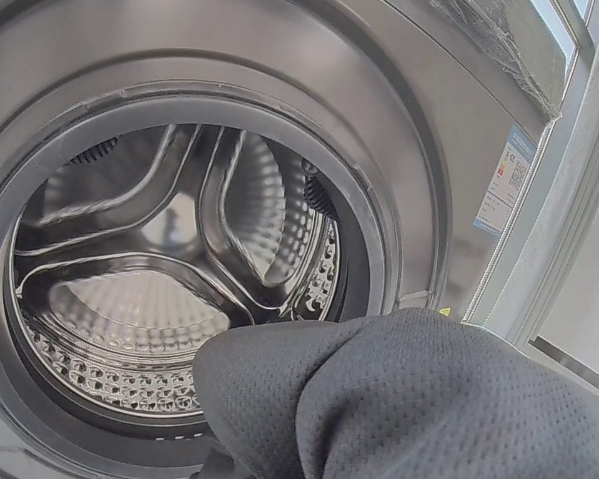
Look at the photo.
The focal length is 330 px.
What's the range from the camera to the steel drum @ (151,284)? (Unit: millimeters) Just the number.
490
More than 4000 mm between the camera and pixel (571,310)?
no
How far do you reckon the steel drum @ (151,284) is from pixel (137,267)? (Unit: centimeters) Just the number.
3.4
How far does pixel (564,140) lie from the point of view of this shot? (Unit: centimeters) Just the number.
149.5
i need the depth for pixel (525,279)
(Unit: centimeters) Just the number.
154.2
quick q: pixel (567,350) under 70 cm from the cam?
no
